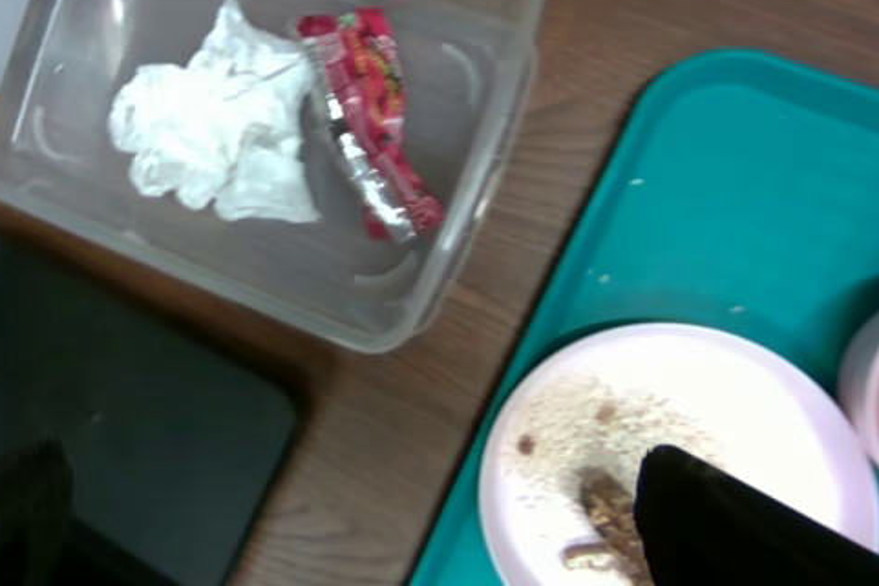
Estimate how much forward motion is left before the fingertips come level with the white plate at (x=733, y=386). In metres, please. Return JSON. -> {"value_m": 0.175}
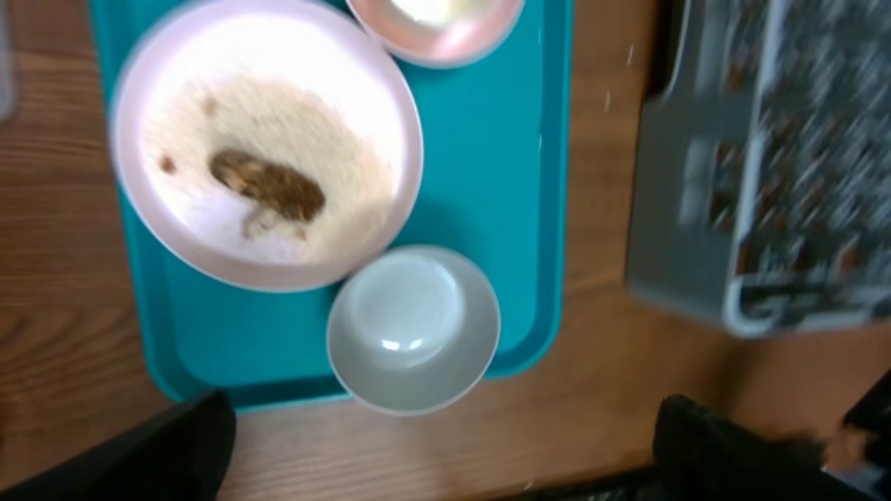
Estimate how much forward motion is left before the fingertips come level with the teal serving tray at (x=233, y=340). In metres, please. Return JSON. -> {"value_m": 0.189}
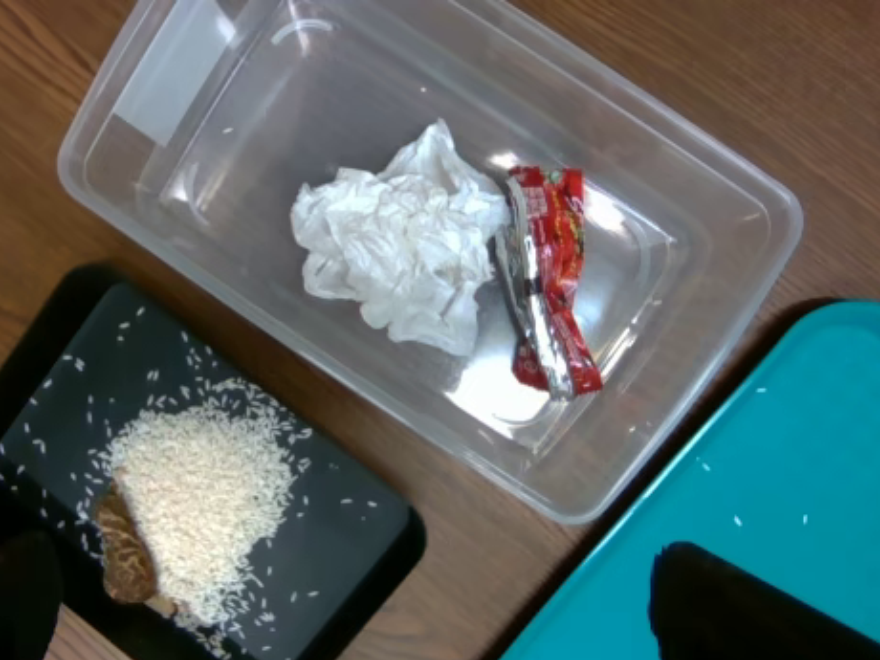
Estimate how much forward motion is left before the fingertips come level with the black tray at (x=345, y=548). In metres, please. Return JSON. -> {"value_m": 0.237}
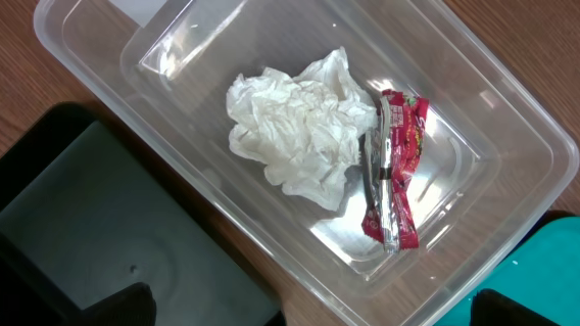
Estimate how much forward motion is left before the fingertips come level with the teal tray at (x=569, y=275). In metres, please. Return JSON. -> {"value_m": 0.182}
